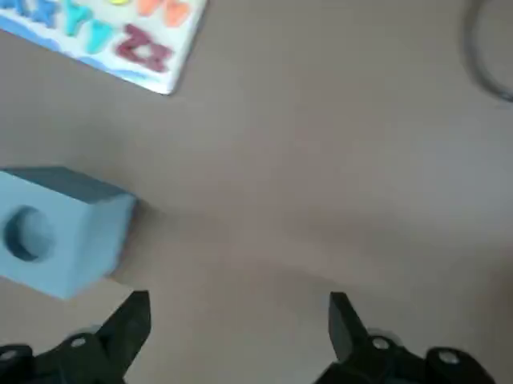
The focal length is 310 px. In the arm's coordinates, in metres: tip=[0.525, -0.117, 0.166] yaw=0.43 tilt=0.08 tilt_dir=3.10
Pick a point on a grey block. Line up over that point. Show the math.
Grey block: pixel (55, 229)
Going straight down, the gripper lands at: (263, 230)
Error right in the image ≈ -0.171 m
Error up in the image ≈ 0.015 m
Image right, in the arm's axes = (cos(yaw), sin(yaw)) = (cos(0.43), sin(0.43)) = (0.909, 0.417)
Image up, in the arm's axes = (-sin(yaw), cos(yaw)) = (-0.417, 0.909)
Move = error right × image right + error up × image up = -0.171 × (0.909, 0.417) + 0.015 × (-0.417, 0.909) = (-0.162, -0.058) m
New position = tip + move = (0.525, -0.117) + (-0.162, -0.058) = (0.363, -0.175) m
Length of the move = √((-0.162)² + (-0.058)²) = 0.172 m
Lined up before moving (within 0.02 m)? 0.172 ≥ 0.02, so no
